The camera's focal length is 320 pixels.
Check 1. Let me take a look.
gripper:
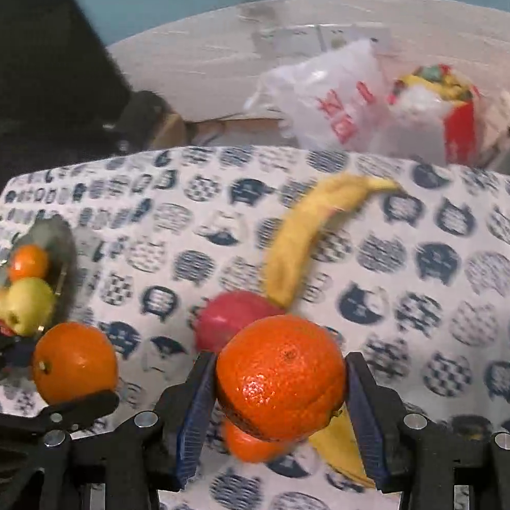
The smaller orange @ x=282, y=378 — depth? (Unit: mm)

99

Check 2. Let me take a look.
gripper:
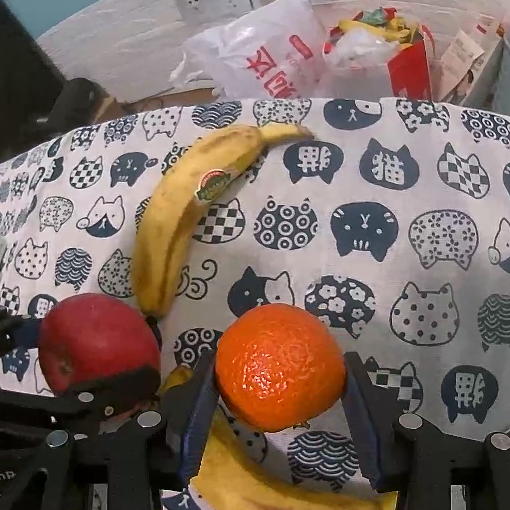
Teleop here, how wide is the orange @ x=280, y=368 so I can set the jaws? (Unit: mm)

42

